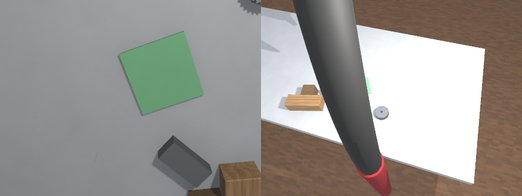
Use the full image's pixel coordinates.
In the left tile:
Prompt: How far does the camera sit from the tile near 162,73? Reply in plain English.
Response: In this image, the depth of the tile near 162,73 is roughly 0.393m.

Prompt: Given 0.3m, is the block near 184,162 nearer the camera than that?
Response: No.

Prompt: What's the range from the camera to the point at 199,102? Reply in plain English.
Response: The depth at the point at 199,102 is 0.406m.

